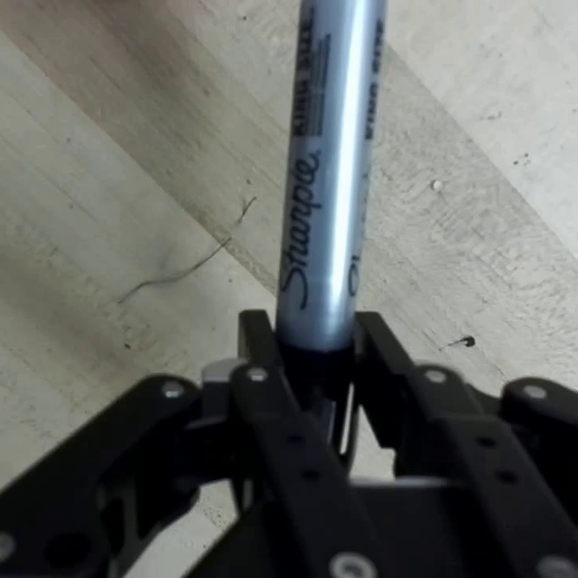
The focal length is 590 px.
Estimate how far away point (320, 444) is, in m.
0.098
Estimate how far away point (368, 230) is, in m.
0.226
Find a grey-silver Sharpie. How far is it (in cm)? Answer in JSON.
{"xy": [322, 238], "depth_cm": 14.5}
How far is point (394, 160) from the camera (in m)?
0.218
